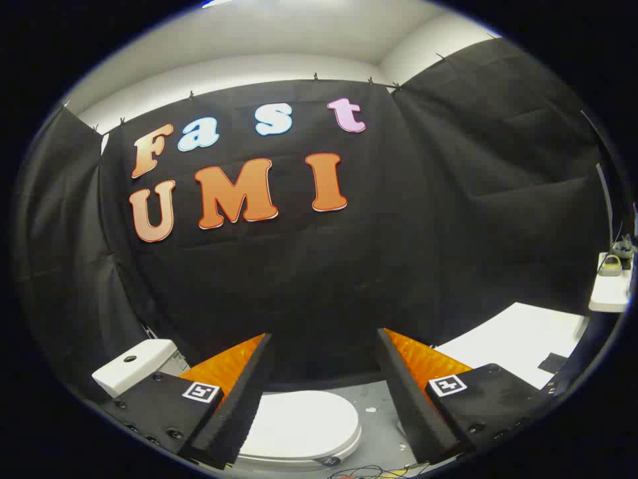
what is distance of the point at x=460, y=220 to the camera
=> ~100.6 cm.
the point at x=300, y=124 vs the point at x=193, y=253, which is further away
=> The point at x=300, y=124.
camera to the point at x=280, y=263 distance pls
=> ~102.6 cm.
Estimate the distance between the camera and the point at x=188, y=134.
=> ~97.7 cm.
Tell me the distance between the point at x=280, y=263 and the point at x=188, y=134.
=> ~104.4 cm.
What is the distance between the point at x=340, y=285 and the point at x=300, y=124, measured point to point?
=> ~106.2 cm.
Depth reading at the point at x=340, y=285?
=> ~106.6 cm.
